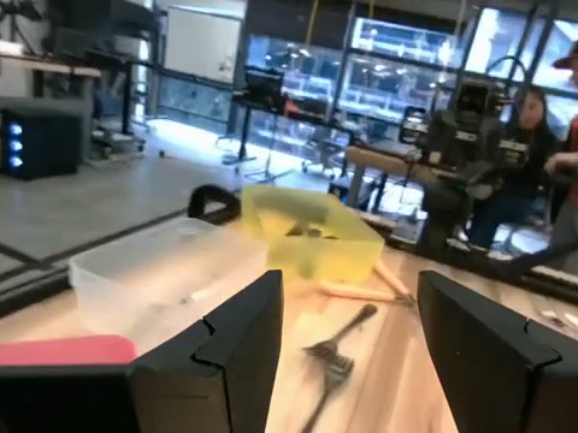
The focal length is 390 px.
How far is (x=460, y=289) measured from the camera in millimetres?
88

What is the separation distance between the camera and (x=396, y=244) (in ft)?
2.465

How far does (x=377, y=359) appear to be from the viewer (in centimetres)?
41.5

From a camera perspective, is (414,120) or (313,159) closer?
(414,120)

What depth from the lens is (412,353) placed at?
17.15 inches

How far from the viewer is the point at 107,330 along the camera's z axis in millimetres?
366

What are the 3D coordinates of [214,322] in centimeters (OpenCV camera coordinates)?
(-1.4, 2.0, 7.4)

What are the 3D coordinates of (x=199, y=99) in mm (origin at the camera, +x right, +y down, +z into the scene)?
(-1155, -1524, 5164)

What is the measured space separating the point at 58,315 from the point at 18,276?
1795 mm

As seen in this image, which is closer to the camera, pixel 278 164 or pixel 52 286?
pixel 52 286

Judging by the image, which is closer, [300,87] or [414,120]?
[414,120]

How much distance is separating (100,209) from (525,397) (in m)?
2.994

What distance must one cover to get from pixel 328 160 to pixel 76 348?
4.302m

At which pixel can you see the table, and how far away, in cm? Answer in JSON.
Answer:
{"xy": [378, 349], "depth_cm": 43.2}

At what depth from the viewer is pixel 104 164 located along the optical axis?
3.714 m

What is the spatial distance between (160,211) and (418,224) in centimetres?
239.7

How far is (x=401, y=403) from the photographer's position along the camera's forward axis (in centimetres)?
35.8

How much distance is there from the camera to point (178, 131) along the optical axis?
17.128 ft
